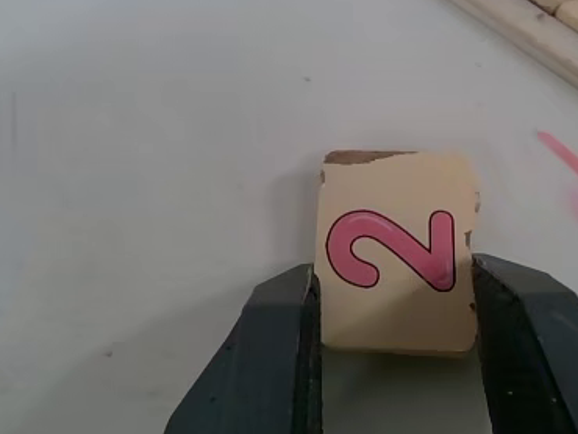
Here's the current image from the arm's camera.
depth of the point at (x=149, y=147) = 12.0 cm.
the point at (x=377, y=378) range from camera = 9.9 cm.
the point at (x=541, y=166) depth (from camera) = 11.6 cm.
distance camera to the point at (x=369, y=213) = 10.1 cm.
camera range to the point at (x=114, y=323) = 10.4 cm.
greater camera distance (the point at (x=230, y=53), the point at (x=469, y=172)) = The point at (x=230, y=53).
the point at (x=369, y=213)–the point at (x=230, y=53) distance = 5.1 cm.
